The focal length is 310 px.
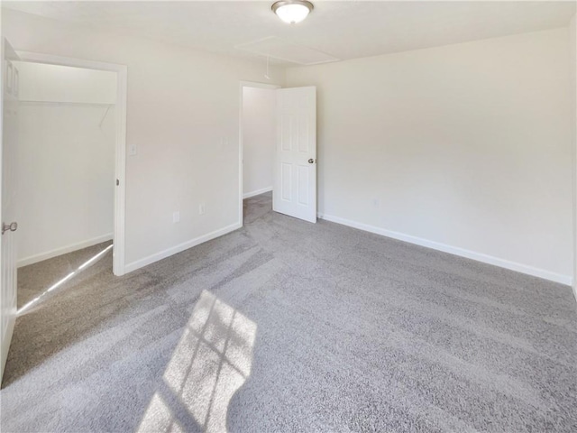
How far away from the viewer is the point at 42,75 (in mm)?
3143

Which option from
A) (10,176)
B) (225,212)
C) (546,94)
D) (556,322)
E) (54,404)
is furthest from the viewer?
(225,212)

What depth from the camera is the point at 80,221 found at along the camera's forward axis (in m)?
3.72

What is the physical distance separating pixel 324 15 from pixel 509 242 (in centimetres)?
292

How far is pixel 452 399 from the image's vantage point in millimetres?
1687

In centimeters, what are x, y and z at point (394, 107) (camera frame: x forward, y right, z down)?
(392, 136, -139)

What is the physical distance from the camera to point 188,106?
3568 millimetres

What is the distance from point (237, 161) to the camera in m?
4.34

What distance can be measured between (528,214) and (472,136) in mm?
982

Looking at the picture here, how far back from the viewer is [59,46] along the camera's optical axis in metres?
2.50

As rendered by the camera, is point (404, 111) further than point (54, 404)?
Yes

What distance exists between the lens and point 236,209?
14.7ft

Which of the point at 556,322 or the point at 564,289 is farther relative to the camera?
the point at 564,289

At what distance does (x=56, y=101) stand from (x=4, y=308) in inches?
92.9

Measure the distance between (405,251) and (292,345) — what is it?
2.23m

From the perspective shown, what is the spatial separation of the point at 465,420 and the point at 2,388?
2.51 meters

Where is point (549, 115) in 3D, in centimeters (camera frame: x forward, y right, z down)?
(289, 247, -95)

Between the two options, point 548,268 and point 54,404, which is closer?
point 54,404

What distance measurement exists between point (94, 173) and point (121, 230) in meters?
1.20

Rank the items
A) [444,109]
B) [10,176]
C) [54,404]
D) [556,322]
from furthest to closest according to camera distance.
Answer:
[444,109]
[556,322]
[10,176]
[54,404]

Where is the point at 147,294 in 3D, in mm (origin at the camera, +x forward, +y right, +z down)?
(2736, -1262, 697)

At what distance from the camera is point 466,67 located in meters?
3.29

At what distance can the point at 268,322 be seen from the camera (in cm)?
237
